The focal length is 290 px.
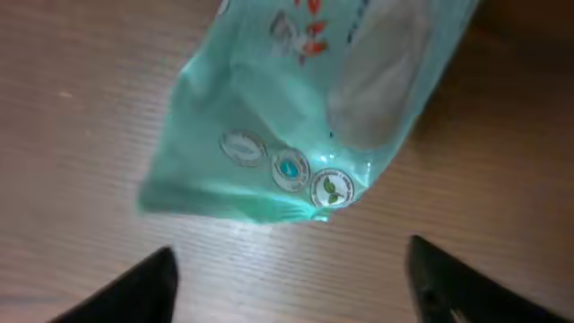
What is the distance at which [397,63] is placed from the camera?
0.307 feet

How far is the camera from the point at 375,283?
15.4 centimetres

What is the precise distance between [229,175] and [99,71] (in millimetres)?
65

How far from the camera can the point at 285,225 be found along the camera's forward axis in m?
0.14

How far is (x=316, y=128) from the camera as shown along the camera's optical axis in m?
0.10

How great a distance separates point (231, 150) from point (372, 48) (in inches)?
2.51

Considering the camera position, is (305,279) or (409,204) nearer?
(409,204)

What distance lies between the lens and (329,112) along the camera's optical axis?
0.10m

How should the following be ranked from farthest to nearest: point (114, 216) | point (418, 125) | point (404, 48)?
1. point (114, 216)
2. point (418, 125)
3. point (404, 48)

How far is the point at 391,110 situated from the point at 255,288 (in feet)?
0.39

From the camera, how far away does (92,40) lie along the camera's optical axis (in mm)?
108

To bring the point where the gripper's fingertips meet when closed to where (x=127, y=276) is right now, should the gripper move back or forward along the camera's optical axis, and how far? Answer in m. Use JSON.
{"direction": "back", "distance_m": 0.025}

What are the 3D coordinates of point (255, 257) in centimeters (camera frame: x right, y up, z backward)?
(-1.5, -5.0, -15.1)

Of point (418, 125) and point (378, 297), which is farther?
point (378, 297)

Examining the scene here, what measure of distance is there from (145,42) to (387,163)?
105 millimetres

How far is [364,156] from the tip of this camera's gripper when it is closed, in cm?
4.8

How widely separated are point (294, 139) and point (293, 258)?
0.236ft

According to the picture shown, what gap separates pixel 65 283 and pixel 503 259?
23.8 cm

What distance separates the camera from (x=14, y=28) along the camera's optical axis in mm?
108

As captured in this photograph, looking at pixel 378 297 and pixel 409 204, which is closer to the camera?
pixel 409 204

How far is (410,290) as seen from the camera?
155 millimetres

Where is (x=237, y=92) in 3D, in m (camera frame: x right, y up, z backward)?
(-0.017, 0.025, -0.108)

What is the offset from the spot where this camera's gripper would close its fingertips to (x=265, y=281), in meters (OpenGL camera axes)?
(-0.010, -0.031, -0.063)

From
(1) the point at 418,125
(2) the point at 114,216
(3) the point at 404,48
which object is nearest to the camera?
(3) the point at 404,48

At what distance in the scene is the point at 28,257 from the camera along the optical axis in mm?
160

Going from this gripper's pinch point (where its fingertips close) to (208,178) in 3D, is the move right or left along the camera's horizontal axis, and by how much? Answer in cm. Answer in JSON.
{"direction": "left", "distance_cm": 3.3}

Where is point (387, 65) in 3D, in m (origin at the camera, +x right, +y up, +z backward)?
(0.033, 0.031, -0.094)
